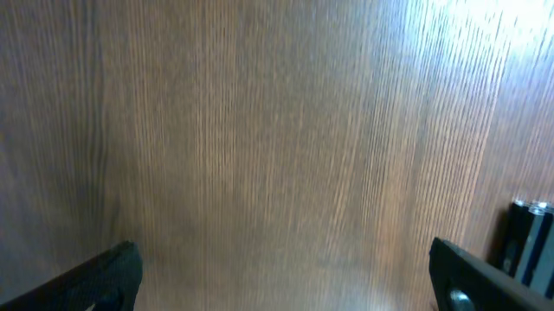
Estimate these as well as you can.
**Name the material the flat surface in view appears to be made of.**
Dark brown wood

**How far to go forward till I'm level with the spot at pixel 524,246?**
Approximately 9.3 cm.

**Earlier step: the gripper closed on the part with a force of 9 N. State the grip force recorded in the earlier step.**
9 N

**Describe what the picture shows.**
A mostly bare, dark brown wood-grain surface seen from above, with dark gripper fingers at the lower corners and a glossy black object at the right edge.

